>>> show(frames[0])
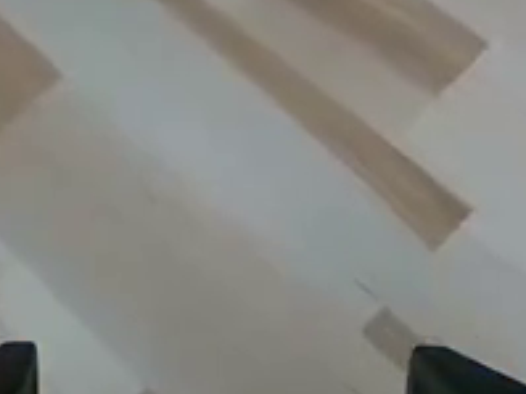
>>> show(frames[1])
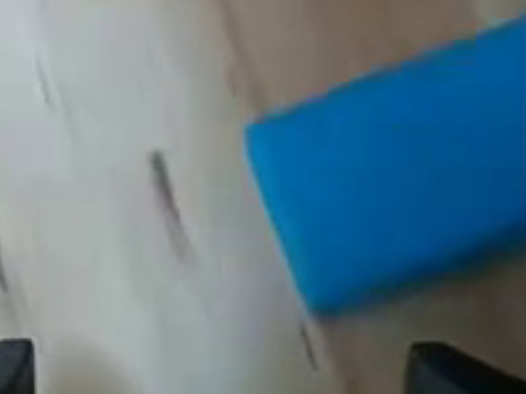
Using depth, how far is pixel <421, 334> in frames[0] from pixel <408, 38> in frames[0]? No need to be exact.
Around 8 centimeters.
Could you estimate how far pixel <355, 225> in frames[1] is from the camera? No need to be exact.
Around 11 centimeters.
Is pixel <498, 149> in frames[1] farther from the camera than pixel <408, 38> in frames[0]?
No.
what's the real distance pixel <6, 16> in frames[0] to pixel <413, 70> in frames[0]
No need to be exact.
Around 11 centimeters.
